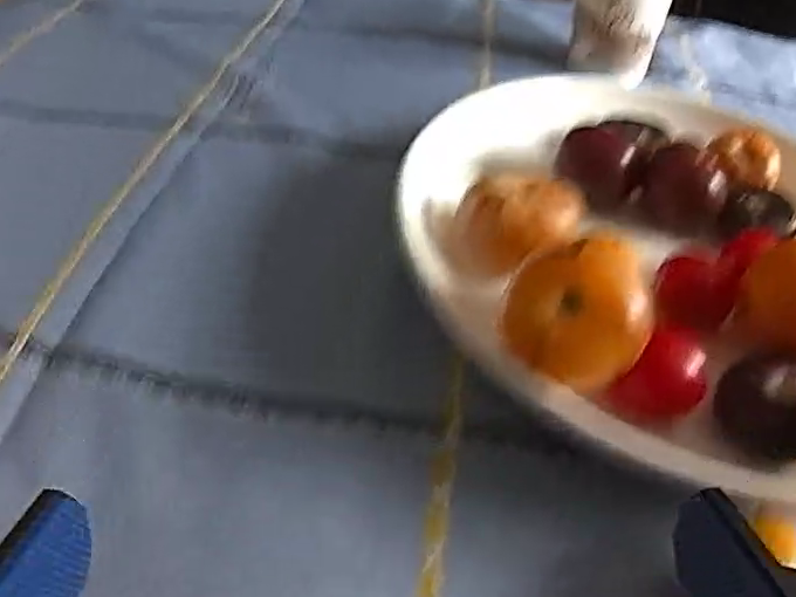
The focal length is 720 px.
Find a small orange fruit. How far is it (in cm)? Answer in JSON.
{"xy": [576, 311], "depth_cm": 19.5}
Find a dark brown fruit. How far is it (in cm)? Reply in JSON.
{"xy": [764, 396], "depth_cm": 21.0}
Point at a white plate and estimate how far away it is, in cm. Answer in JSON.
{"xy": [517, 121], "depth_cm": 33.4}
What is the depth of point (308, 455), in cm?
22.0
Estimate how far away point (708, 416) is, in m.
0.228
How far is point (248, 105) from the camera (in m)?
0.387
